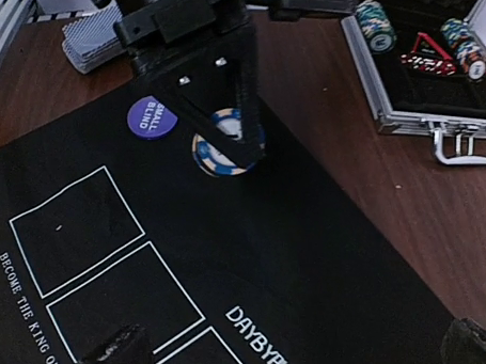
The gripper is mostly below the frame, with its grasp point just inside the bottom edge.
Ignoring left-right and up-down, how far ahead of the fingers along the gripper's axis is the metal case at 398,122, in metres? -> 0.269 metres
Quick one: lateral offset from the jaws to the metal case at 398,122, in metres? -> 0.103 metres right
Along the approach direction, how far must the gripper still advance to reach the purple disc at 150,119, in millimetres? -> 228 millimetres
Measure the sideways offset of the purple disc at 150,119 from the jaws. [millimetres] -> 128 millimetres left
